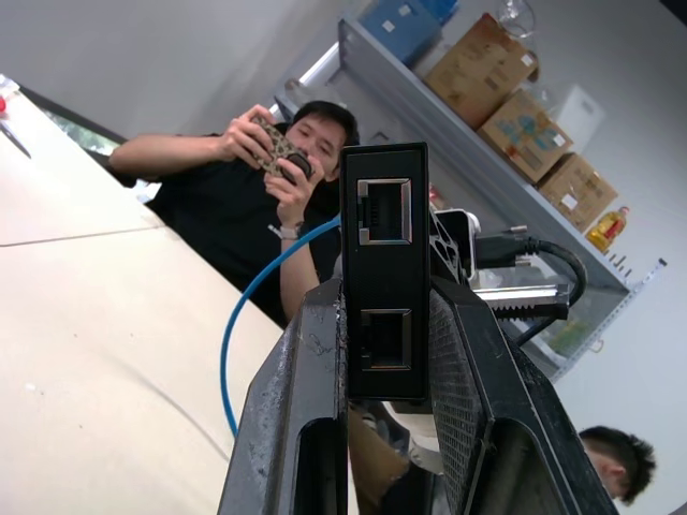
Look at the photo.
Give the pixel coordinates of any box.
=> 384,267
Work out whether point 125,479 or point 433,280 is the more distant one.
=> point 125,479
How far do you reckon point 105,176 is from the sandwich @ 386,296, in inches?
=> I can't find the sandwich in this picture.
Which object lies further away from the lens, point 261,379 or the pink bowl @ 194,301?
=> This photo doesn't show any pink bowl.
